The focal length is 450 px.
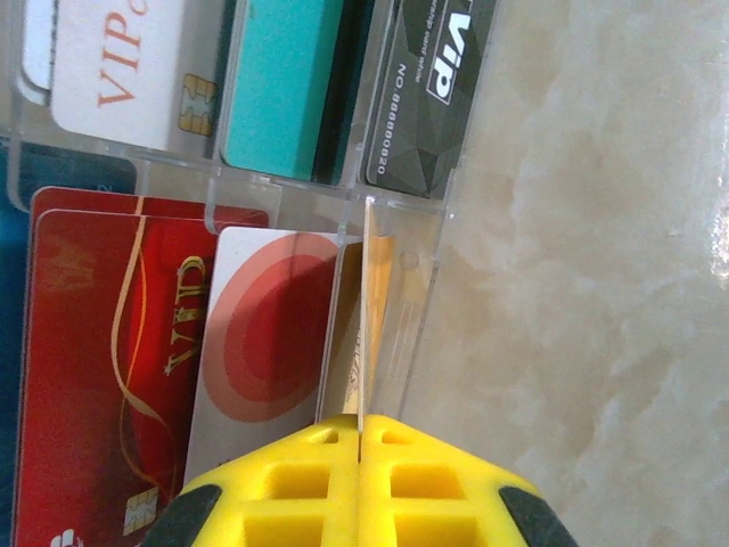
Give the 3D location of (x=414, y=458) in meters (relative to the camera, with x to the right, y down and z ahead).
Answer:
(0.009, 0.029, 0.072)

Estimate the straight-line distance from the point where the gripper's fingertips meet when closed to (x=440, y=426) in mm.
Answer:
87

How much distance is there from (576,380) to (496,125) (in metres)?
0.10

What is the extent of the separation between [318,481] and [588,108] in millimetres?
143

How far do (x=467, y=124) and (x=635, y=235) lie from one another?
0.226 feet

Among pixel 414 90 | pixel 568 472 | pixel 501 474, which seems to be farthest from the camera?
pixel 568 472

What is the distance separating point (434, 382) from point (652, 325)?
0.258ft

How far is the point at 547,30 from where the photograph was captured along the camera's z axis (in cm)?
14.5

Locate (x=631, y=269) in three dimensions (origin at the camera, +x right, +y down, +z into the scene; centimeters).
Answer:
(9.5, -0.3, 15.3)

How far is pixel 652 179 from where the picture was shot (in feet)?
0.48

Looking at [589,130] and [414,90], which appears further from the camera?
[589,130]

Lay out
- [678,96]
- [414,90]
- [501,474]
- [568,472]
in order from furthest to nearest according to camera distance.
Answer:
[568,472] → [678,96] → [414,90] → [501,474]

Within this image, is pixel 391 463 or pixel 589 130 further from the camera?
pixel 589 130

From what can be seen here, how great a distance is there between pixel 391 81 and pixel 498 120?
0.06 m

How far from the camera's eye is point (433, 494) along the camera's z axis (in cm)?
7.2

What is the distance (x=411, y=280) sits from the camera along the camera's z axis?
0.16 metres

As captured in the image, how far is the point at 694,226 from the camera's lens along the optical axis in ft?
0.49

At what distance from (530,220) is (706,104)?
2.53 inches

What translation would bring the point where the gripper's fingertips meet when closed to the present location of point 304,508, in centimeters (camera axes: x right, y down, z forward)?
(-0.8, -0.4, -3.5)

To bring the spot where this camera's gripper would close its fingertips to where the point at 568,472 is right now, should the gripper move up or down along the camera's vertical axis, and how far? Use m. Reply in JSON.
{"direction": "down", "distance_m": 0.040}

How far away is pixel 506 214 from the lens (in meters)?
0.16

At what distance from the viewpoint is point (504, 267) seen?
159 mm

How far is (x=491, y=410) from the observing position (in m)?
0.17

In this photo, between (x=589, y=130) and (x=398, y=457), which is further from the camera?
(x=589, y=130)

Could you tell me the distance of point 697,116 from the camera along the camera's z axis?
5.62 inches

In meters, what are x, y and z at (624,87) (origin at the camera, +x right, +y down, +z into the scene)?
(0.087, -0.062, 0.144)

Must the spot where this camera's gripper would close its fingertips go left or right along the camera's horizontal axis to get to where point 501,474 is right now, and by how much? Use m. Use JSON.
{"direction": "right", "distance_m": 0.021}
